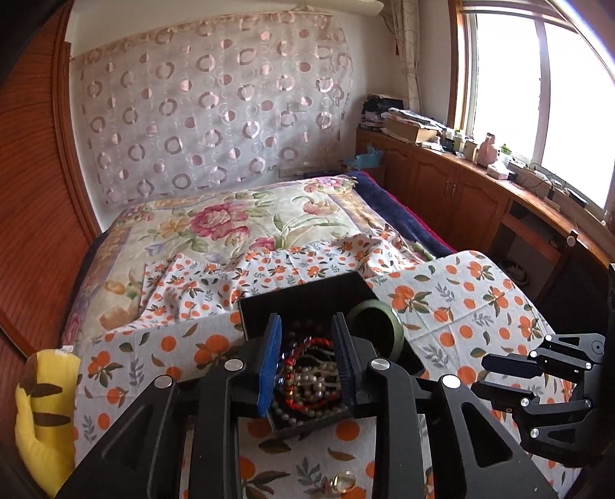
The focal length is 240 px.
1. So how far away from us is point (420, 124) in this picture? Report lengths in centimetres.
Looking through the camera, point (420, 124) is about 129.3 cm away.
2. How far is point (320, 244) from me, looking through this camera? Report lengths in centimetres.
Point (320, 244) is at a depth of 83.8 cm.
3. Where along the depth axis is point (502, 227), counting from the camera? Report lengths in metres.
The range from the camera to point (502, 227) is 0.982 m.
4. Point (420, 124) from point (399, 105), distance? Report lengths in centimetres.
A straight line from point (420, 124) to point (399, 105) would be 53.8 cm long.
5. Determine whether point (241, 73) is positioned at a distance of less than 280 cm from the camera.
yes
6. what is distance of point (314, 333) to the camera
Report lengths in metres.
The z-distance from the camera to point (314, 333) is 0.243 m.
